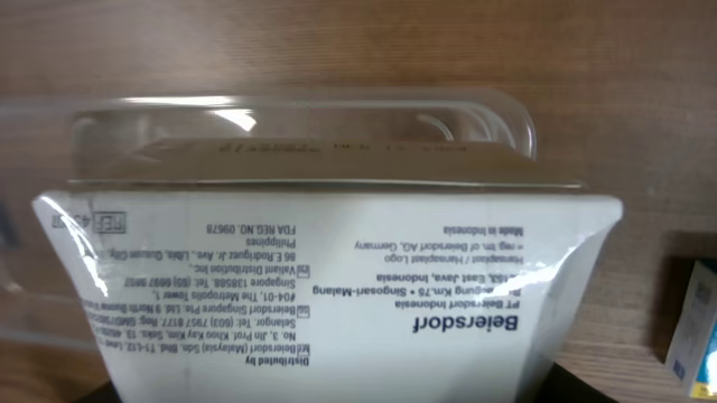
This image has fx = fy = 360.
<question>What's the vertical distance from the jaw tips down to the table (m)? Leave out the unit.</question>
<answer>0.153</answer>
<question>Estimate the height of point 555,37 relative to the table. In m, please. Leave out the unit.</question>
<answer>0.000</answer>
